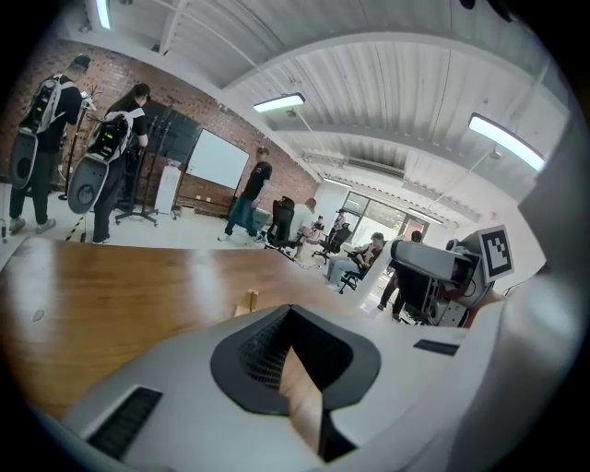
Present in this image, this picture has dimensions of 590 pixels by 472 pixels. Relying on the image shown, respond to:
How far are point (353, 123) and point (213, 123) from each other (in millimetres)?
2622

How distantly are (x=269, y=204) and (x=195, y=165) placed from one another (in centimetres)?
237.1

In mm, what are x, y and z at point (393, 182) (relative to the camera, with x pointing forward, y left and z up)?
(2723, -2336, 1147)

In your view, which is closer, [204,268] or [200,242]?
[204,268]

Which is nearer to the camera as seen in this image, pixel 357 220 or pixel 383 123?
pixel 383 123

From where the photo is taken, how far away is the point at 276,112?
2548 mm

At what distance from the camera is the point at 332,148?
129.32 inches

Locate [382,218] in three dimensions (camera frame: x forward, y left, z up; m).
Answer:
(4.228, -3.032, 0.483)

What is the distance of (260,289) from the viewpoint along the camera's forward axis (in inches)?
15.69

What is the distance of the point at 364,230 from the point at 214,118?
16.875 feet

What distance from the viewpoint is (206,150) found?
205.1 cm

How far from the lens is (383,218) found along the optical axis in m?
4.201

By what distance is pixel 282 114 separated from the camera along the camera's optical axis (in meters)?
2.560

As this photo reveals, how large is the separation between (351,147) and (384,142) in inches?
42.26

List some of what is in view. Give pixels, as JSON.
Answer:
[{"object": "small wooden block", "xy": [246, 302]}]

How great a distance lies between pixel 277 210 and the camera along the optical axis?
79.09 inches

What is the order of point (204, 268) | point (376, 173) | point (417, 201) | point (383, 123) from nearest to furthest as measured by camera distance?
point (204, 268), point (383, 123), point (376, 173), point (417, 201)

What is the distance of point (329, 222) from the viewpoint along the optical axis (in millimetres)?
4997
